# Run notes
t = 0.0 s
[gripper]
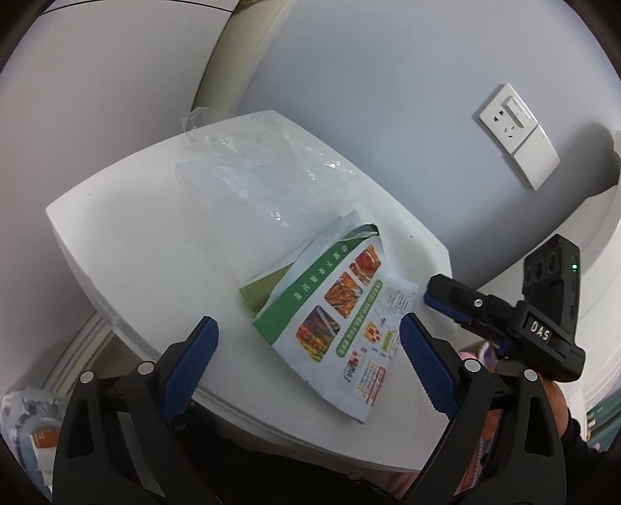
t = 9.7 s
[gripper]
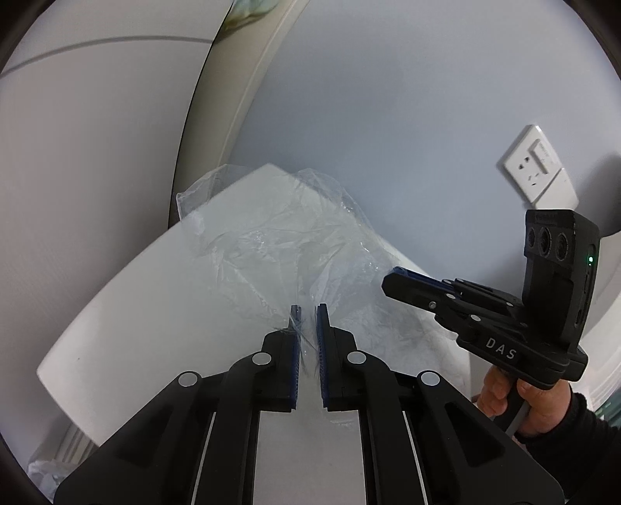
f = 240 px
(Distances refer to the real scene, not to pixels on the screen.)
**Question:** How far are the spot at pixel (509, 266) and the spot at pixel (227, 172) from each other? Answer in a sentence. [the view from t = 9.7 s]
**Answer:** A string stretched from the spot at pixel (509, 266) to the spot at pixel (227, 172) would measure 45.2 centimetres.

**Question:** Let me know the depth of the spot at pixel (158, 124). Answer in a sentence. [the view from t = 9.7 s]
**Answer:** Relative to the camera, the spot at pixel (158, 124) sits at a depth of 20.6 centimetres.

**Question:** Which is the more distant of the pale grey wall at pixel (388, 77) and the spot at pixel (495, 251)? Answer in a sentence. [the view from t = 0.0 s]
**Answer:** From the camera's viewpoint, the farther of the pale grey wall at pixel (388, 77) and the spot at pixel (495, 251) is the spot at pixel (495, 251).

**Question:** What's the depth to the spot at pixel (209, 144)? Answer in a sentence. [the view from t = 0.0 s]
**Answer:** Relative to the camera, the spot at pixel (209, 144) sits at a depth of 18.9 centimetres.

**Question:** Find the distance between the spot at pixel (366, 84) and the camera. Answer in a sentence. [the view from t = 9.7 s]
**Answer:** Judging by eye, the spot at pixel (366, 84) is 20.9 centimetres from the camera.

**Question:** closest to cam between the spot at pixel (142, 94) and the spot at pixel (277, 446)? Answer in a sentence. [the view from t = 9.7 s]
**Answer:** Looking at the spot at pixel (142, 94) and the spot at pixel (277, 446), what sits nearer the lens is the spot at pixel (277, 446).

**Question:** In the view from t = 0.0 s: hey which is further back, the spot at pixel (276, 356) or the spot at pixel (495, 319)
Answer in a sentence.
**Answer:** Of the pair the spot at pixel (276, 356) and the spot at pixel (495, 319), the one farther out is the spot at pixel (495, 319).

